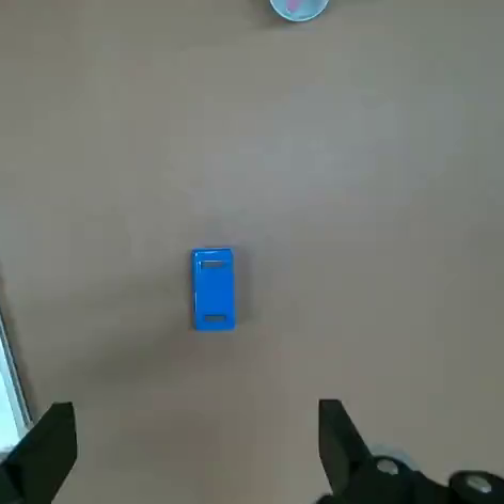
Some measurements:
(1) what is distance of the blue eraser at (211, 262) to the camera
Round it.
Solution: 54 cm
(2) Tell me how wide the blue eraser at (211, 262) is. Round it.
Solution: 5 cm
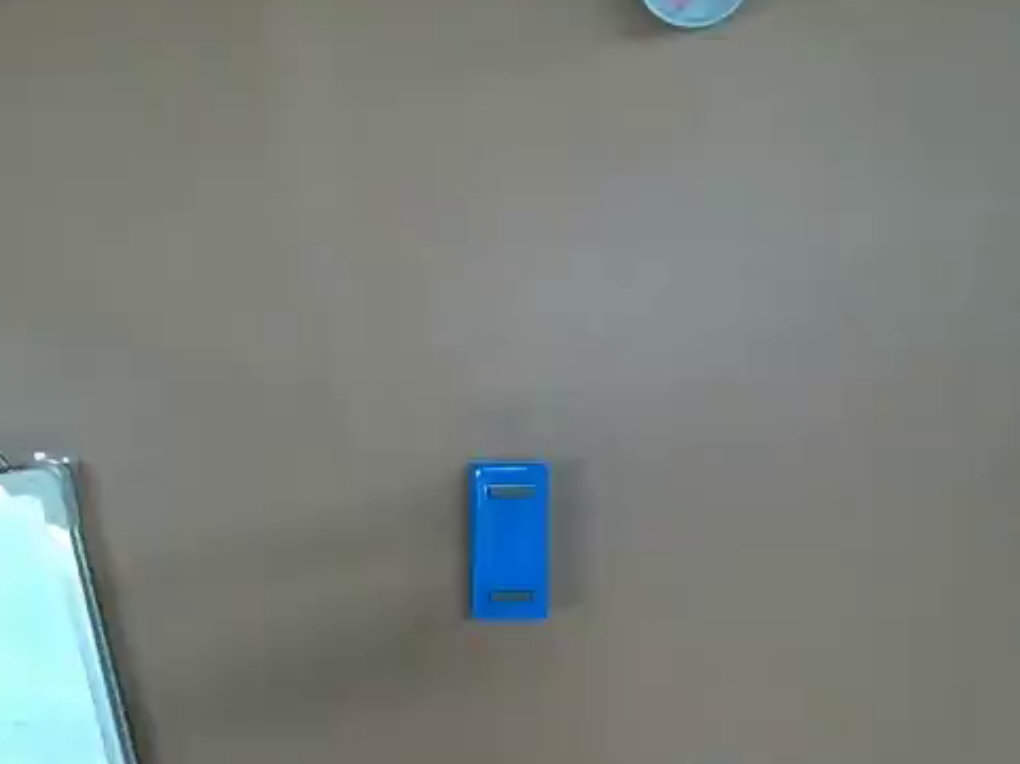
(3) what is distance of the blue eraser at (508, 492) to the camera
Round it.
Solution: 55 cm
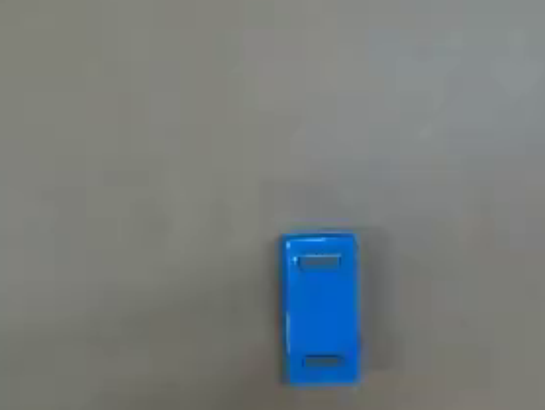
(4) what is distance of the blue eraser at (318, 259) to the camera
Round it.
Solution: 54 cm
